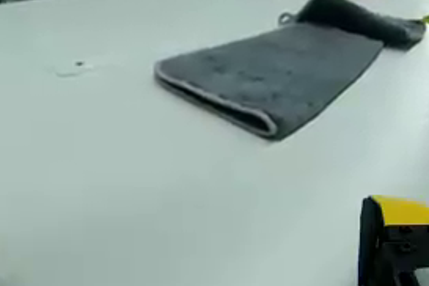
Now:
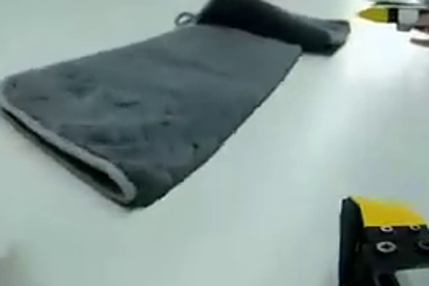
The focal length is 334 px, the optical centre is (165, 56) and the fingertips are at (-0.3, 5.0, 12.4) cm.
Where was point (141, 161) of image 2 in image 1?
[278, 111]
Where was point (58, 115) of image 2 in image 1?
[210, 84]
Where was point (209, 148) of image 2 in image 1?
[318, 108]
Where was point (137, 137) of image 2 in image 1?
[267, 98]
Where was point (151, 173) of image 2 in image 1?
[284, 118]
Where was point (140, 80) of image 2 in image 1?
[262, 64]
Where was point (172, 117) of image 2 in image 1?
[288, 87]
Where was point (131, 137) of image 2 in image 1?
[263, 98]
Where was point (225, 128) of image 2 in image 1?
[328, 96]
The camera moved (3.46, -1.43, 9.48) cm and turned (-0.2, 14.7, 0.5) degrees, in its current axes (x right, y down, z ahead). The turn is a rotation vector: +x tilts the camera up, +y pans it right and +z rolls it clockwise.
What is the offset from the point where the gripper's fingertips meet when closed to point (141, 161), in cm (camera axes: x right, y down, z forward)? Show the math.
Same point in image 1: (278, 111)
Lens distortion: small
Without the rotation = (278, 111) rotated by (0.2, -14.7, -0.5) degrees = (189, 106)
Disparity in y = 106 - 161 = -55 px
Pixels from centre = 106 - 56 = 50 px
Depth = (focal length · move down - pixels from centre · move ahead) / disparity = (334 · (-1.43) - 50 · 9.48) / (-55) = (-477.62 - 474) / (-55) = -951.62 / (-55) = 17.3 cm
Right of the camera ≈ -1.3 cm
Down from the camera ≈ 5.7 cm
From the fingertips = (right, down, depth) - fingertips = (-1.3, 5.7, 17.3) - (-0.3, 5.0, 12.4) = (-1.0, 0.7, 4.9) cm
Would closing now pinch that exact spot? no
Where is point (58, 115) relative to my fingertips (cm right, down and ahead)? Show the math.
Same point in image 1: (210, 84)
Lens distortion: too large to triangulate
Depth ≈ 21.3 cm
Right of the camera ≈ -7.1 cm
Down from the camera ≈ 4.0 cm
From the fingertips = (right, down, depth) - fingertips = (-7.1, 4.0, 21.3) - (-0.3, 5.0, 12.4) = (-6.8, -1.0, 8.9) cm
Would closing now pinch that exact spot? no
